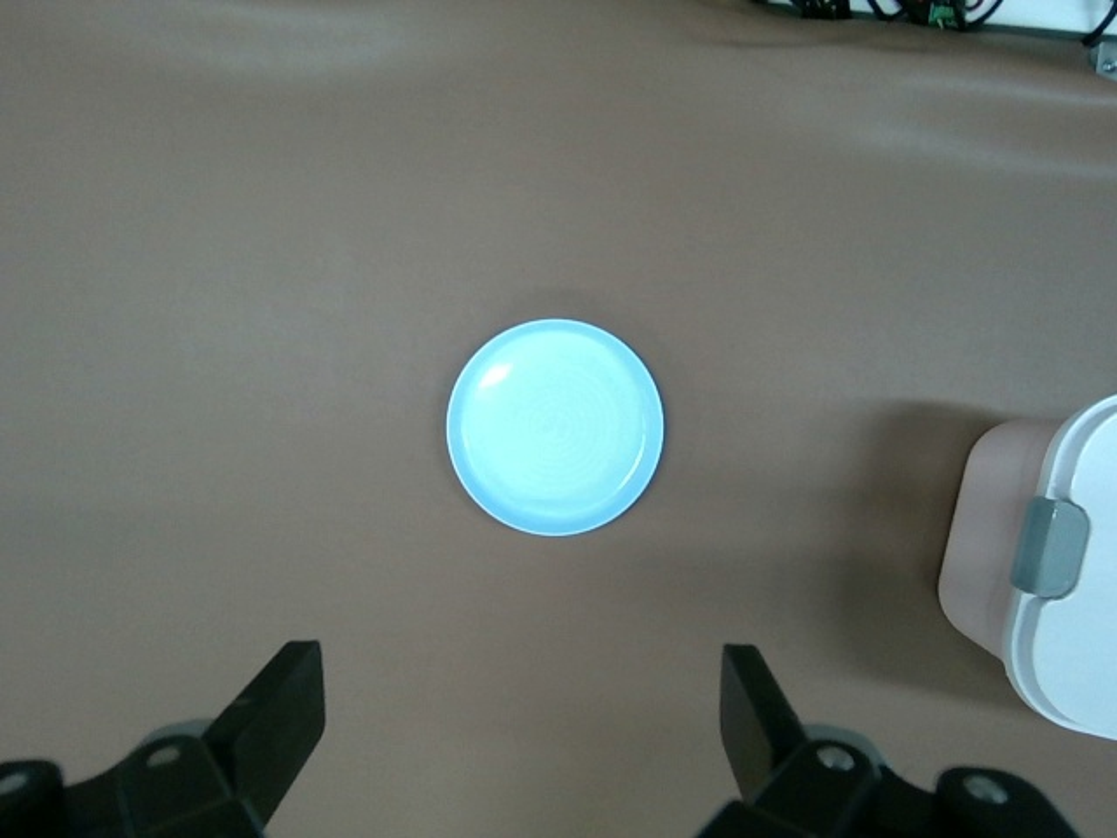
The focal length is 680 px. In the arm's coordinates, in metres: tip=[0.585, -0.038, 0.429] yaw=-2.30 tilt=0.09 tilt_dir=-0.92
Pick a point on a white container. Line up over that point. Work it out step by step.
White container: pixel (1030, 566)
Going straight down, the gripper lands at: (546, 495)
Error right in the image ≈ 0.328 m
Error up in the image ≈ -0.040 m
Image right, in the arm's axes = (cos(yaw), sin(yaw)) = (cos(-2.30), sin(-2.30)) = (-0.666, -0.746)
Image up, in the arm's axes = (-sin(yaw), cos(yaw)) = (0.746, -0.666)
Move = error right · image right + error up · image up = 0.328 · (-0.666, -0.746) + (-0.040) · (0.746, -0.666) = (-0.248, -0.218) m
Target = tip + move = (0.585, -0.038) + (-0.248, -0.218) = (0.337, -0.256) m
Distance to move = √((-0.248)² + (-0.218)²) = 0.330 m
Lined up before the move (within 0.02 m)? 0.330 ≥ 0.02, so no
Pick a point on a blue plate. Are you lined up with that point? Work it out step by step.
Blue plate: pixel (555, 411)
Going straight down, the gripper lands at: (546, 495)
Error right in the image ≈ 0.011 m
Error up in the image ≈ 0.074 m
Image right, in the arm's axes = (cos(yaw), sin(yaw)) = (cos(-2.30), sin(-2.30)) = (-0.666, -0.746)
Image up, in the arm's axes = (-sin(yaw), cos(yaw)) = (0.746, -0.666)
Move = error right · image right + error up · image up = 0.011 · (-0.666, -0.746) + 0.074 · (0.746, -0.666) = (0.048, -0.057) m
Target = tip + move = (0.585, -0.038) + (0.048, -0.057) = (0.633, -0.095) m
Distance to move = √(0.048² + (-0.057)²) = 0.075 m
Lined up (within 0.02 m)? 0.075 ≥ 0.02, so no
